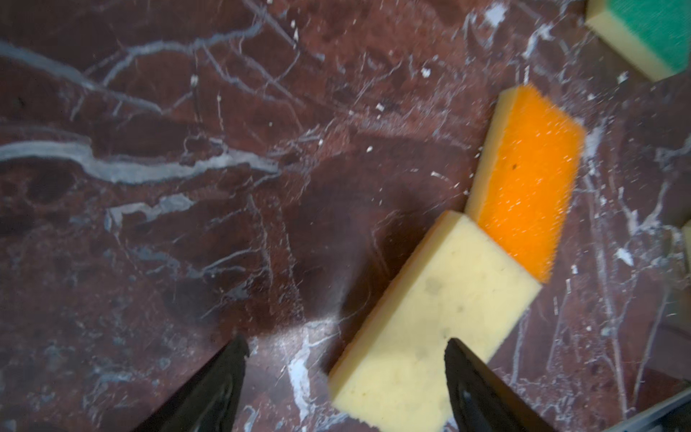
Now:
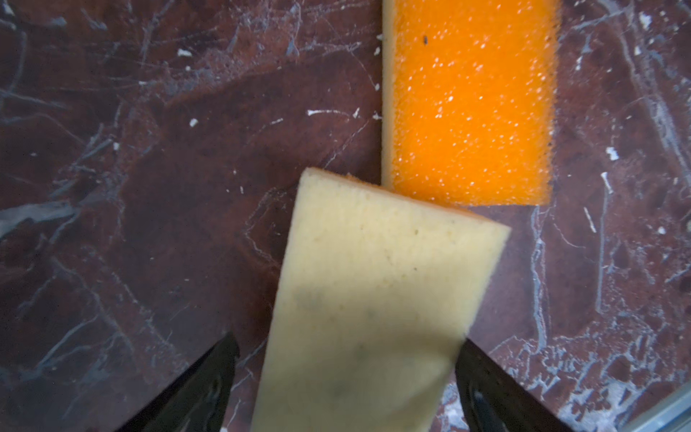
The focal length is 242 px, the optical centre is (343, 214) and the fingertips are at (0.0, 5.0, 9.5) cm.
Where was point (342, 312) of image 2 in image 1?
[447, 302]
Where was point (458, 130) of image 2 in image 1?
[516, 222]
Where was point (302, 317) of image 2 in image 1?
[425, 297]
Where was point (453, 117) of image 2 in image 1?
[516, 214]
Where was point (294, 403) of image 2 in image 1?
[394, 354]
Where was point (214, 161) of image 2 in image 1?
[372, 177]
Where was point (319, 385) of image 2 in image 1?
[415, 346]
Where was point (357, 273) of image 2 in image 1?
[464, 281]
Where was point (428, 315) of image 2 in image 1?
[488, 322]
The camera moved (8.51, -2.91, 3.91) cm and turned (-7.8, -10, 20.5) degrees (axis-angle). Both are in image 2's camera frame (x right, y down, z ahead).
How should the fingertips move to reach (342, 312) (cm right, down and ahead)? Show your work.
In image 1: (447, 302)
Lens distortion: small
Corrected for the turn = (447, 302) rotated by (7.8, 10, -20.5) degrees = (518, 222)
Shift in x = 518 - 342 = 176 px
Pixels from centre = 518 - 343 = 175 px
Depth = (focal length * move right - pixels from centre * move ahead) / shift = (242 * 8.51 - 175 * 3.91) / 176 = (2059.42 - 684.25) / 176 = 1375.17 / 176 = 7.8 cm
Right of the camera: about 0.0 cm
Down from the camera: about 3.0 cm
From the fingertips = (right, down, depth) - fingertips = (0.0, 3.0, 7.8) - (0.0, 5.0, 9.5) = (0.0, -2.0, -1.7) cm
Would closing now pinch that exact spot? no
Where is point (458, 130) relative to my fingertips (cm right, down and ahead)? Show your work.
In image 1: (516, 222)
Lens distortion: small
Corrected for the turn = (516, 222) rotated by (7.8, 10, -20.5) degrees = (578, 107)
Shift in x = 578 - 458 = 120 px
Pixels from centre = 578 - 343 = 235 px
Depth = (focal length * move right - pixels from centre * move ahead) / shift = (242 * 8.51 - 235 * 3.91) / 120 = (2059.42 - 918.85) / 120 = 1140.57 / 120 = 9.5 cm
Right of the camera: about 4.5 cm
Down from the camera: about -3.1 cm
From the fingertips = (right, down, depth) - fingertips = (4.5, -3.1, 9.5) - (0.0, 5.0, 9.5) = (4.5, -8.1, 0.0) cm
Would closing now pinch that exact spot? no
